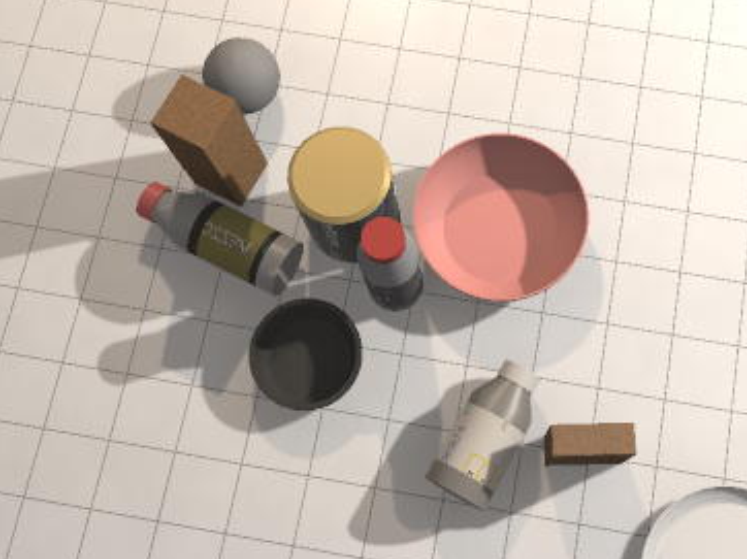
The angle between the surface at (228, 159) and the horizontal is 90 degrees.
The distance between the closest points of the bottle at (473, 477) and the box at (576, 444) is 0.5 inches.
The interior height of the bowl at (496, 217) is 1.3 inches.
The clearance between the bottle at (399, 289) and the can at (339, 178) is 0.2 inches.
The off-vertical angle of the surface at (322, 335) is 89 degrees.
